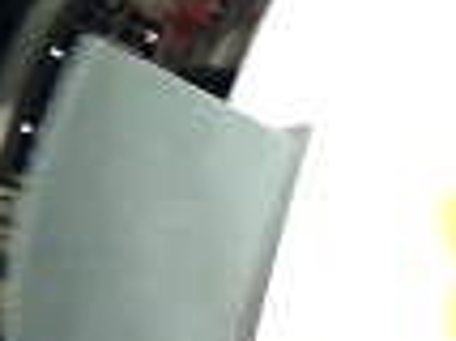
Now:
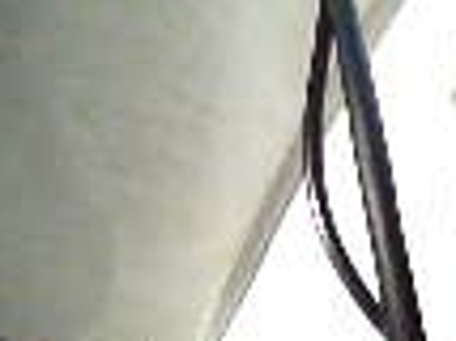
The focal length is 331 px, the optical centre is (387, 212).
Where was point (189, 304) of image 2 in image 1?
out of view
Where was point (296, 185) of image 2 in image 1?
out of view
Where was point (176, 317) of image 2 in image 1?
out of view
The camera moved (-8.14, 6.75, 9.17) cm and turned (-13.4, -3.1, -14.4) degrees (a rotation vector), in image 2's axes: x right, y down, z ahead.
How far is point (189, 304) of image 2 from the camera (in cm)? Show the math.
Same point in image 1: out of view, so can't triangulate
Estimated depth ≈ 13.9 cm
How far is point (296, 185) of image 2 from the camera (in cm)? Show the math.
Same point in image 1: out of view, so can't triangulate
Estimated depth ≈ 13.9 cm
